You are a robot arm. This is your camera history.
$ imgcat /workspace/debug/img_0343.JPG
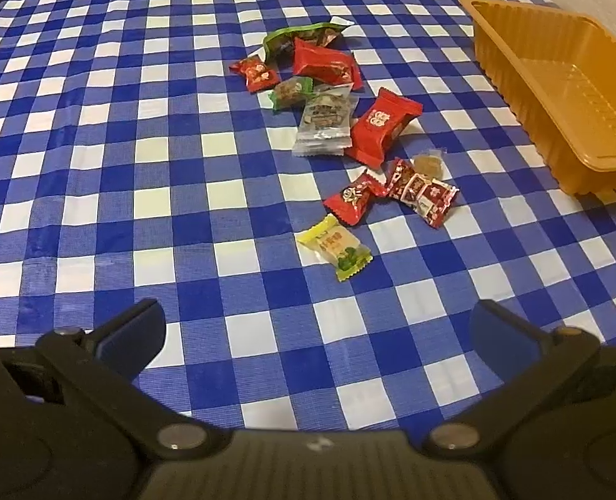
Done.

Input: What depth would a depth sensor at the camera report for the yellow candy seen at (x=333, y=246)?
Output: The estimated depth of the yellow candy seen at (x=333, y=246) from the camera is 30.2 centimetres.
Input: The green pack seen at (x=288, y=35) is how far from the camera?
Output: The image puts the green pack seen at (x=288, y=35) at a depth of 41.4 centimetres.
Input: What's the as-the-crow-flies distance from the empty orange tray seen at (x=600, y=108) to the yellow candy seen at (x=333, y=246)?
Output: The segment joining the empty orange tray seen at (x=600, y=108) and the yellow candy seen at (x=333, y=246) has a length of 38.1 centimetres.
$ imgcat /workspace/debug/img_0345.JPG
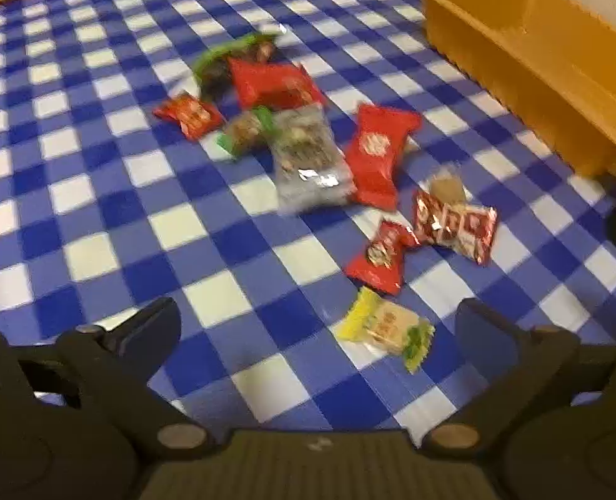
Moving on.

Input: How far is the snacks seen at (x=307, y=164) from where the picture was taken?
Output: The depth of the snacks seen at (x=307, y=164) is 27.3 centimetres.
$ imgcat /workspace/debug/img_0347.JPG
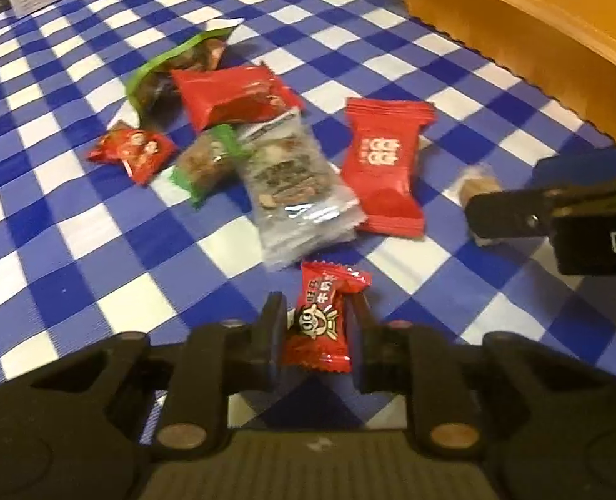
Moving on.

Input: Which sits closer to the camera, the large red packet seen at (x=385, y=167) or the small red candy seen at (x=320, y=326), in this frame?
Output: Between the large red packet seen at (x=385, y=167) and the small red candy seen at (x=320, y=326), the one closer to the camera is the small red candy.
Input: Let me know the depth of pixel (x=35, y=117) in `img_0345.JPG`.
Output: The distance between the camera and pixel (x=35, y=117) in `img_0345.JPG` comes out to 31.1 centimetres.
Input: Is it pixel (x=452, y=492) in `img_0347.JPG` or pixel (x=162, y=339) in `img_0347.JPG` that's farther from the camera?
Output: Looking at pixel (x=452, y=492) in `img_0347.JPG` and pixel (x=162, y=339) in `img_0347.JPG`, the one further back is pixel (x=162, y=339) in `img_0347.JPG`.
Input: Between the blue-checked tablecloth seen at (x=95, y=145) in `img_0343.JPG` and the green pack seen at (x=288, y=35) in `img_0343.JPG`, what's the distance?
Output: The segment joining the blue-checked tablecloth seen at (x=95, y=145) in `img_0343.JPG` and the green pack seen at (x=288, y=35) in `img_0343.JPG` has a length of 21.0 centimetres.
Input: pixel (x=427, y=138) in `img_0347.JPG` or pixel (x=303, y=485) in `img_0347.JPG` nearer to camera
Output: Measured from the camera, the closer of pixel (x=427, y=138) in `img_0347.JPG` and pixel (x=303, y=485) in `img_0347.JPG` is pixel (x=303, y=485) in `img_0347.JPG`.
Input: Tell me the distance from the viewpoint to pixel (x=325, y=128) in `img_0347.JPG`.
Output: Looking through the camera, pixel (x=325, y=128) in `img_0347.JPG` is about 25.7 centimetres away.
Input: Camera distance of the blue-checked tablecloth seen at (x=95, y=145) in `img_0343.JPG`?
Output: The estimated depth of the blue-checked tablecloth seen at (x=95, y=145) in `img_0343.JPG` from the camera is 34.8 centimetres.
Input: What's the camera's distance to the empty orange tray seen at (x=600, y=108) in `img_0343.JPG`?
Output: The range from the camera to the empty orange tray seen at (x=600, y=108) in `img_0343.JPG` is 44.0 centimetres.
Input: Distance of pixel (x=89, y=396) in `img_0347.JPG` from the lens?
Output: The camera sees pixel (x=89, y=396) in `img_0347.JPG` at a depth of 7.0 centimetres.
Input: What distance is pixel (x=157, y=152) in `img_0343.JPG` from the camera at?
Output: From the lens, pixel (x=157, y=152) in `img_0343.JPG` is about 35.1 centimetres away.
